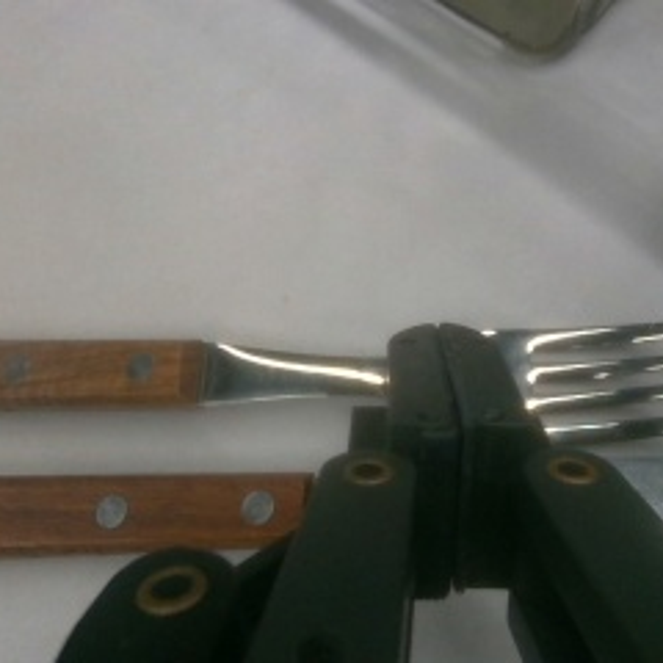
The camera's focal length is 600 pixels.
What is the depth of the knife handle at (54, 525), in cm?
10.4
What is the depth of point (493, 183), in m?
0.138
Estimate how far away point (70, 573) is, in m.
0.117
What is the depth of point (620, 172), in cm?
13.6
